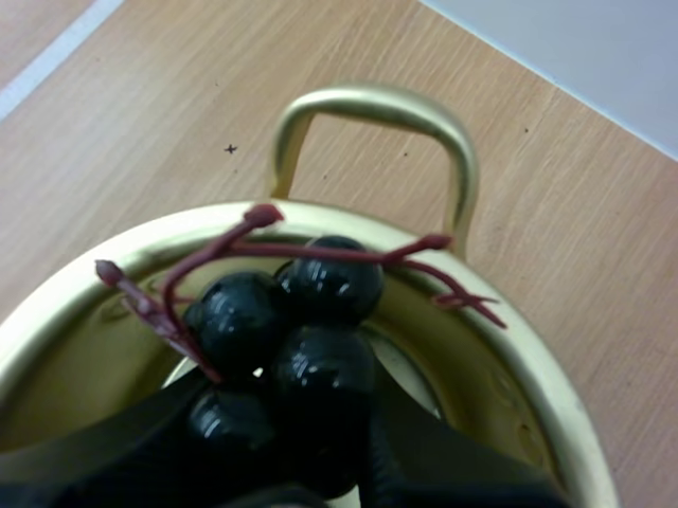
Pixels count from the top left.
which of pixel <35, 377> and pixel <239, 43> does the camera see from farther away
Pixel <239, 43>.

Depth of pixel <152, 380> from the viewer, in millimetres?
149 millimeters.

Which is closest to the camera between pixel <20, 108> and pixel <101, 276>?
Pixel <101, 276>.

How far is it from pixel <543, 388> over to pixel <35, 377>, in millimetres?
127 millimeters.

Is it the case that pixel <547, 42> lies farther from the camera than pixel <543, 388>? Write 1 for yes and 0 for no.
1

